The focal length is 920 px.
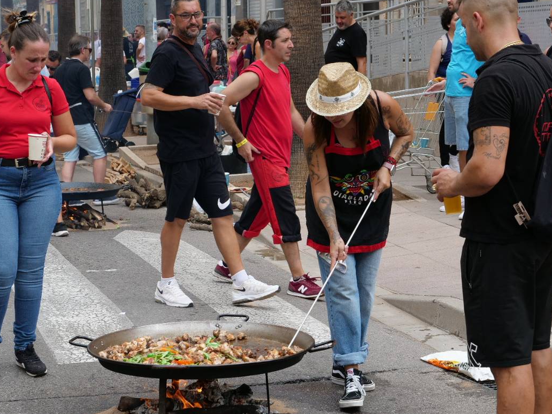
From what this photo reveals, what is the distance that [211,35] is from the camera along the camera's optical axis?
17273 mm

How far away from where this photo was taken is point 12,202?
5222 millimetres

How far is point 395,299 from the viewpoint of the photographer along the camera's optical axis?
7.22 metres

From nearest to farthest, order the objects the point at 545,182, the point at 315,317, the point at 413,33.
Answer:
the point at 545,182 < the point at 315,317 < the point at 413,33

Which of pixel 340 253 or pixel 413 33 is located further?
pixel 413 33

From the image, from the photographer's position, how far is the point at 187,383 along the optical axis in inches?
188

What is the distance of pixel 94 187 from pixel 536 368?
7.01 metres

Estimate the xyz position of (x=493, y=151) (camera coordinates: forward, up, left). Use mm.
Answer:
(3622, 218, -859)

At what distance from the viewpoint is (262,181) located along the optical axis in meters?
7.26

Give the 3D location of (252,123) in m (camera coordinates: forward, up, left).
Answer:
(7.25, 0.66, 0.18)

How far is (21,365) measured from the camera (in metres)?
5.49

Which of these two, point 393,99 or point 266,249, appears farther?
point 266,249

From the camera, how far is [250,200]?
7693 millimetres

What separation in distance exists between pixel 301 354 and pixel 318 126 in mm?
1263

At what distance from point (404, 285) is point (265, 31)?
7.77 feet

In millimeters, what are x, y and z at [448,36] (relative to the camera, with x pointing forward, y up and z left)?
(10538, 1962, -1980)

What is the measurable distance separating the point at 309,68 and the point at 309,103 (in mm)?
6745

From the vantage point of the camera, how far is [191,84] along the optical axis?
6825 mm

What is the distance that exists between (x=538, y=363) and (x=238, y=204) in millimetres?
7354

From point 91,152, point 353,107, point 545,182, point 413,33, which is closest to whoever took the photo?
point 545,182

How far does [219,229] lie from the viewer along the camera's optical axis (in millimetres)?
7070

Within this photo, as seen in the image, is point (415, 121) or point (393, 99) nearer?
point (393, 99)

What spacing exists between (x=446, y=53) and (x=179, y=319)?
18.2ft
